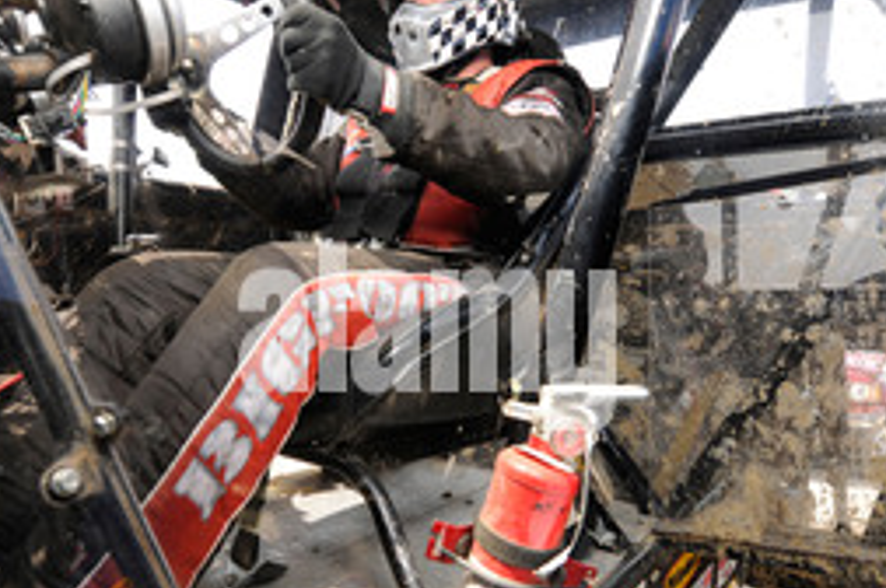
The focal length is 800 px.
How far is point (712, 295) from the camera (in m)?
1.37
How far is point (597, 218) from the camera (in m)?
1.23
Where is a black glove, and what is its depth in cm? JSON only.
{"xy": [330, 61], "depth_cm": 107.5}
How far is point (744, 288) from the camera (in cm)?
133.8
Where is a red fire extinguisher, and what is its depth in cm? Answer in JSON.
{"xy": [506, 579], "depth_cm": 79.5}
